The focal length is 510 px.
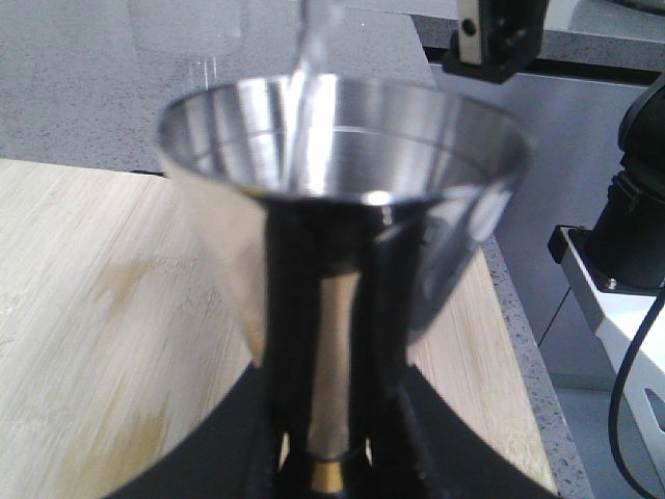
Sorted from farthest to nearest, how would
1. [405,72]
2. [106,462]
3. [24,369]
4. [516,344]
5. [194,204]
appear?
[405,72], [516,344], [24,369], [106,462], [194,204]

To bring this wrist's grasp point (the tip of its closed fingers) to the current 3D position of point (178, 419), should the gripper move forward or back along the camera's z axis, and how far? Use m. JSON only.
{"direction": "forward", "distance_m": 0.061}

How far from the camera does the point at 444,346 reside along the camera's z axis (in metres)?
0.214

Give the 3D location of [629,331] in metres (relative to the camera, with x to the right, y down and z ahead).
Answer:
(0.222, 0.077, 0.388)

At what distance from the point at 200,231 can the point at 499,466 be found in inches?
2.22

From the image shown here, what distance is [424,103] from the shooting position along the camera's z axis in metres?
0.130

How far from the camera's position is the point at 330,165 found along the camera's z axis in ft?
0.462

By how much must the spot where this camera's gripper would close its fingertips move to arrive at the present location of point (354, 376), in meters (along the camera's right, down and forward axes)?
(0.004, -0.012, -0.042)

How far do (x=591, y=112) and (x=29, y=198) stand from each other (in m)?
0.748

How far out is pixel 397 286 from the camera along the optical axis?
70mm

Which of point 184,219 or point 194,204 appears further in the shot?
point 184,219

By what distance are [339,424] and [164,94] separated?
390 mm

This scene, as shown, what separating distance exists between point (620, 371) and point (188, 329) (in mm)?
292

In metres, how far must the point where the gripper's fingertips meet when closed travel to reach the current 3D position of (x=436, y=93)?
0.073

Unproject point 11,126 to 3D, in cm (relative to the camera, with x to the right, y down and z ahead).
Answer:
(-21.8, -6.9, 35.0)

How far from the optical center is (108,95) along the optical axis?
40.3 centimetres

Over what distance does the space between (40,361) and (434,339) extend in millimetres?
153

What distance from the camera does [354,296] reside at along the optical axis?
6.8 centimetres

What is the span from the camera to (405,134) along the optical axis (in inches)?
5.24

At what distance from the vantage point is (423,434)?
7.1cm

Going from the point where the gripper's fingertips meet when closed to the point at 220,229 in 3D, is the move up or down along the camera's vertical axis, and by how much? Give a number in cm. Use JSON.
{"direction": "up", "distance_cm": 3.3}

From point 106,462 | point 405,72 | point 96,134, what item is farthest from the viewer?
point 405,72

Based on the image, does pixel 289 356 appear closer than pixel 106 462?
Yes

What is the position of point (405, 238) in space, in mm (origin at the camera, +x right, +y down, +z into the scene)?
(9, 1, 67)

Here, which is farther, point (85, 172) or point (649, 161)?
point (649, 161)

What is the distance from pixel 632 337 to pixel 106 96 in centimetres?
43.7

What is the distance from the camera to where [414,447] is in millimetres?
70
